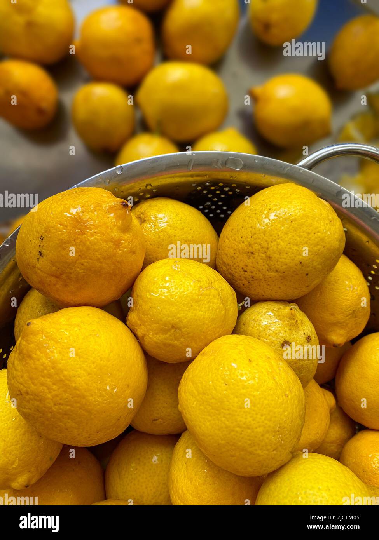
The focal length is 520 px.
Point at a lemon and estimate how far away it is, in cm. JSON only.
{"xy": [77, 375], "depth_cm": 24.8}
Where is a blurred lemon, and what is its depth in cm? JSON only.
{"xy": [182, 100], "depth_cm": 50.7}
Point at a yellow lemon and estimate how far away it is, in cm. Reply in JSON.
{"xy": [243, 405], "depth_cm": 24.7}
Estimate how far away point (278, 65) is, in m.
0.608
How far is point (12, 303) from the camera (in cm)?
33.0
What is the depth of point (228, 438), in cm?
24.8
